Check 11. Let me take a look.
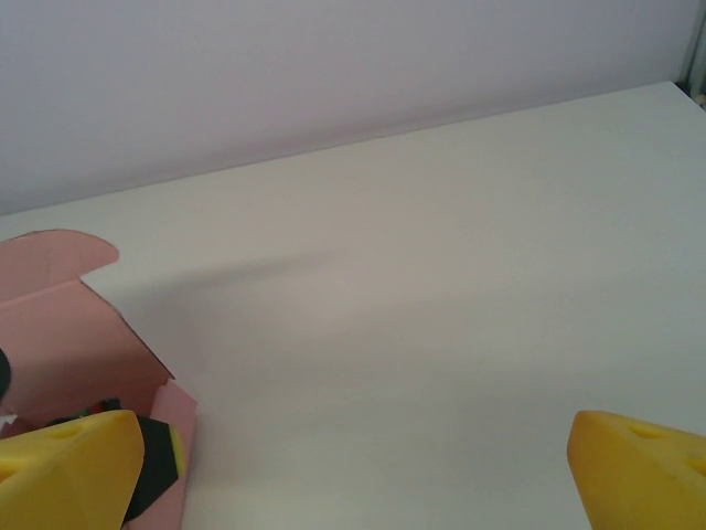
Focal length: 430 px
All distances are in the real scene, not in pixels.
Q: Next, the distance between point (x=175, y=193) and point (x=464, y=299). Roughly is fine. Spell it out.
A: Forty-seven centimetres
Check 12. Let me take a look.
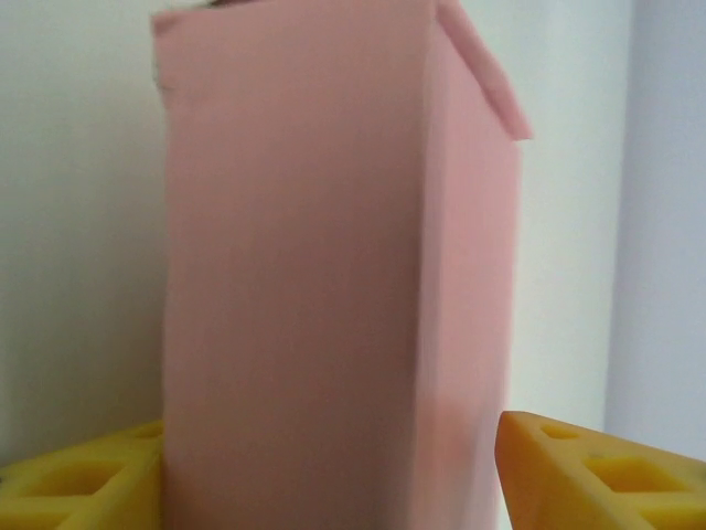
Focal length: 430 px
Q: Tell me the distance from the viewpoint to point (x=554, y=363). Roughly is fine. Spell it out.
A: Thirty-one centimetres
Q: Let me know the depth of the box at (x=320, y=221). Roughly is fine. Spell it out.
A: Six centimetres
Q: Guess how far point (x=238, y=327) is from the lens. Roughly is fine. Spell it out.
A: Six centimetres
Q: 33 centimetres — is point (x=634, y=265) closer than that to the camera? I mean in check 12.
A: No
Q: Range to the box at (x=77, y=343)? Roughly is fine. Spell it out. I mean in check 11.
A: Thirty centimetres
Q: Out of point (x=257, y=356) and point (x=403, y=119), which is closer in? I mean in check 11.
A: Point (x=257, y=356)
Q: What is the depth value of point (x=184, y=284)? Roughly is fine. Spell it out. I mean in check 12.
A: Six centimetres
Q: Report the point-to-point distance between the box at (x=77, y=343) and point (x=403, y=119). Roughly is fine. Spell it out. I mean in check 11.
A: Fifty centimetres
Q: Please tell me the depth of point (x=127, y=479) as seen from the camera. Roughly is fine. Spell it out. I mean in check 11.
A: Nine centimetres
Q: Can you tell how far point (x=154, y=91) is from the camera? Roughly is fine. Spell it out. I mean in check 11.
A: Sixty-one centimetres
